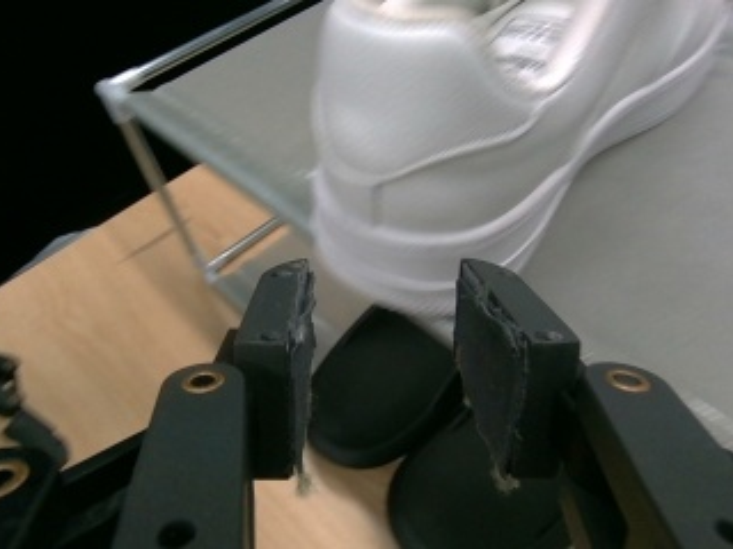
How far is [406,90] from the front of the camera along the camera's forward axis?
12.5 centimetres

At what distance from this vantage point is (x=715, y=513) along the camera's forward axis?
1.99 inches

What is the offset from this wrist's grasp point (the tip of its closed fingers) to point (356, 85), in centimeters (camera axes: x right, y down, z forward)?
(-0.7, -5.6, 1.9)

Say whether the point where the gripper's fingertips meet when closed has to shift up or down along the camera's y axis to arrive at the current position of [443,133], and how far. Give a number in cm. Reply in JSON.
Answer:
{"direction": "up", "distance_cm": 4.3}

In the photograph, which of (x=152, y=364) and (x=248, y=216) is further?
(x=248, y=216)

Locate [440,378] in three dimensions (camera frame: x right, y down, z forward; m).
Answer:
(0.050, 0.071, 0.341)

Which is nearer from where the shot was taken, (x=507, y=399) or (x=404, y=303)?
(x=507, y=399)

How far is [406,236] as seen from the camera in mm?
151

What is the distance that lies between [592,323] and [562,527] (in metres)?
0.16

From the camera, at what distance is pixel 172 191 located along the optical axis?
1.830 feet

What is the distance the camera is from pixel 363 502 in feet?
1.08

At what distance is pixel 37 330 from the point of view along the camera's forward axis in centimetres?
44.7

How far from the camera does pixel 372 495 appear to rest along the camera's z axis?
33.3cm

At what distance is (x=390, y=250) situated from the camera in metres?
0.16

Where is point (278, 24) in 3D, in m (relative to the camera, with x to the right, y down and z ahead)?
(-0.067, -0.192, 0.376)

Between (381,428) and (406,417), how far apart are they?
18 mm

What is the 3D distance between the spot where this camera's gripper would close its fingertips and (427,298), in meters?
0.06

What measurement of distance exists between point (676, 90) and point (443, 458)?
0.762 feet

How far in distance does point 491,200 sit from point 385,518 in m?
0.26

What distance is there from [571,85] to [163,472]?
13.8cm

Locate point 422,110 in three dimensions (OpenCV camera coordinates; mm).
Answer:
(14, -42, 127)

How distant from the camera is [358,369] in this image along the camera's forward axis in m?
0.35

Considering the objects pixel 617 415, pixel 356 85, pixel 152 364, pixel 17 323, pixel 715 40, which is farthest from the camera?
pixel 17 323

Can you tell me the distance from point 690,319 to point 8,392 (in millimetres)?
338

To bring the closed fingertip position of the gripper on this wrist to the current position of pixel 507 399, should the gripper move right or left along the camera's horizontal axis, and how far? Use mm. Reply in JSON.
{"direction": "right", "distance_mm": 18}

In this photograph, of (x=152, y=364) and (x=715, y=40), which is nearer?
(x=715, y=40)

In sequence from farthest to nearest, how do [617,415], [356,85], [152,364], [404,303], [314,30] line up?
[152,364] → [314,30] → [404,303] → [356,85] → [617,415]
